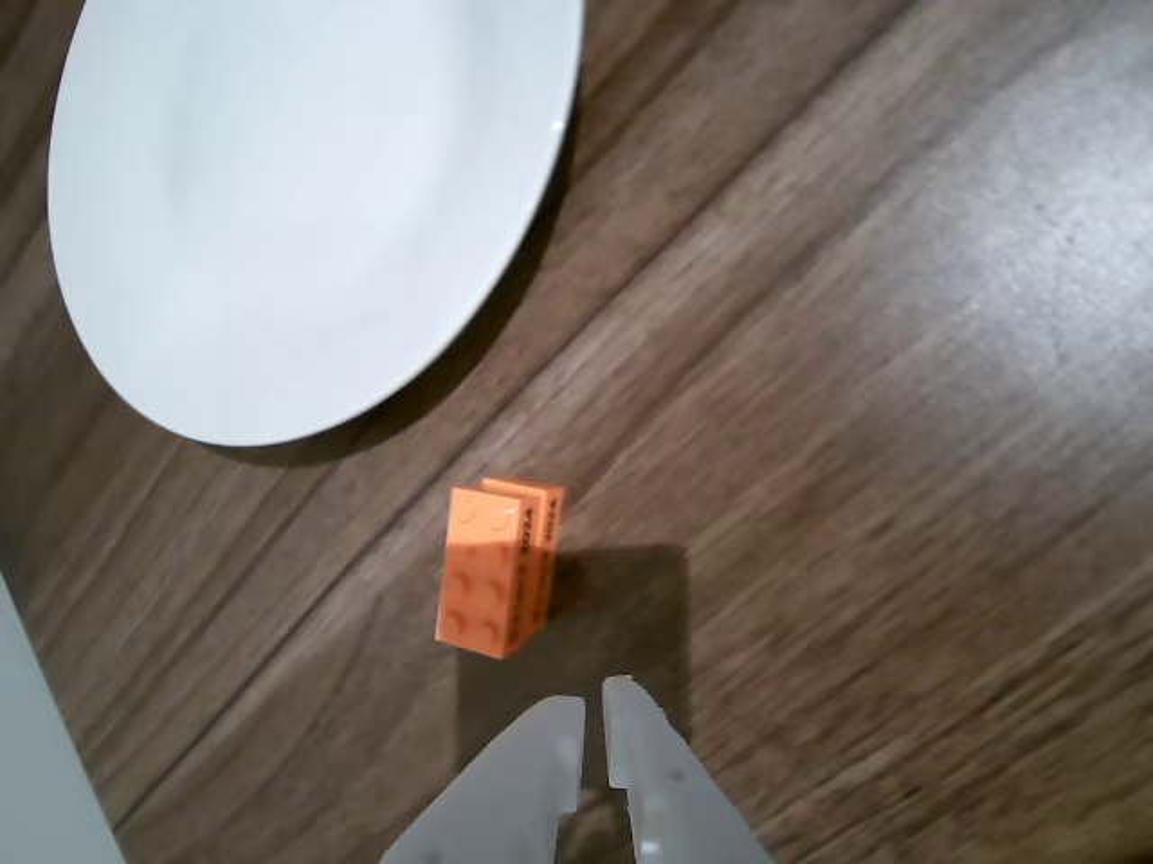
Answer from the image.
Prompt: depth from camera for the block
Report lengths in cm.
Response: 13.5

Prompt: How far from the block @ (494, 569) is the plate @ (305, 198) in cm?
Response: 13.0

Prompt: what length is the block
Report lengths in cm.
Response: 4.0

Prompt: Can you tell how far the plate is from the camera in cm?
Response: 18.8

